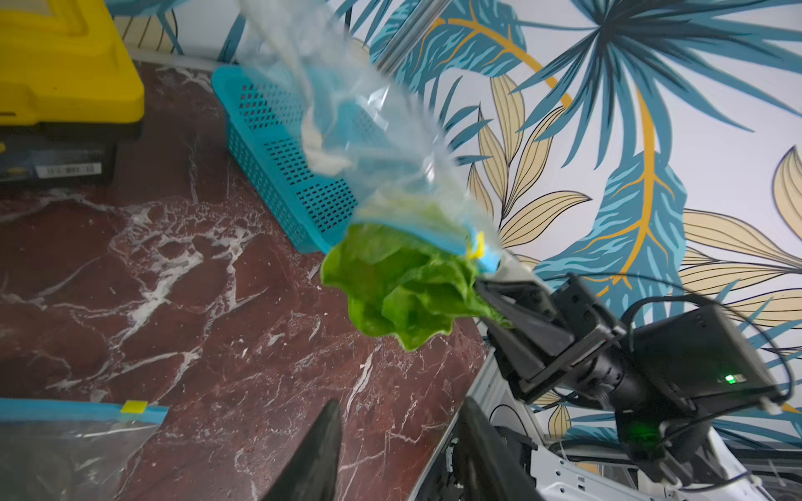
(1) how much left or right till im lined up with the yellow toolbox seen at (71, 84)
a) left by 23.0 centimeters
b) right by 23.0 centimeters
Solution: a
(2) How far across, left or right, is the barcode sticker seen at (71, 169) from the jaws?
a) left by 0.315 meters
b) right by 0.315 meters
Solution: a
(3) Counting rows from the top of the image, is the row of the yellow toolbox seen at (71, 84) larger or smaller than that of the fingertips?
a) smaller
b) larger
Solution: a
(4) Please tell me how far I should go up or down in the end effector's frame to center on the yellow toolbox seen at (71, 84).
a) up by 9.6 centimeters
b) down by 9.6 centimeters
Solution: a
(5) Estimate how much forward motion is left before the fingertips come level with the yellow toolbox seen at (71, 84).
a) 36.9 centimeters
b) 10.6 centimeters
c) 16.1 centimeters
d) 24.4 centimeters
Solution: c
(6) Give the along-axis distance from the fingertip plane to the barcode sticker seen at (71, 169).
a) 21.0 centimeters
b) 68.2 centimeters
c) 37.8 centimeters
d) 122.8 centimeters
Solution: a
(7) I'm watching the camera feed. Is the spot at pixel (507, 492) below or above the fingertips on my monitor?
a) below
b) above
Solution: a
